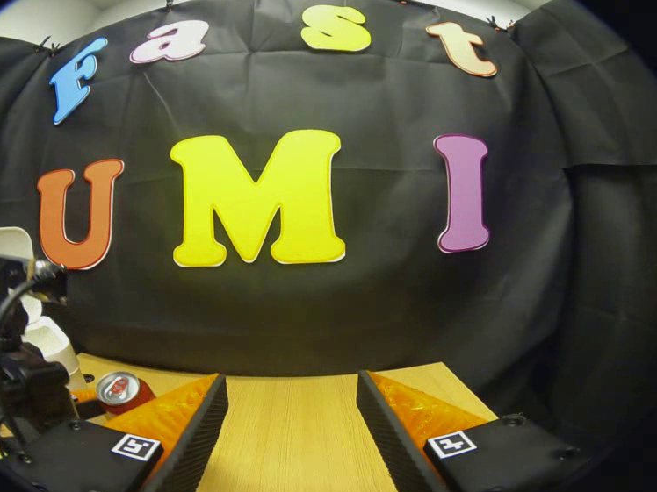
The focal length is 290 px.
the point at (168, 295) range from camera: 0.538 m
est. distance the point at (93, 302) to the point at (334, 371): 0.645 m
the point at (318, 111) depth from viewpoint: 0.547 m
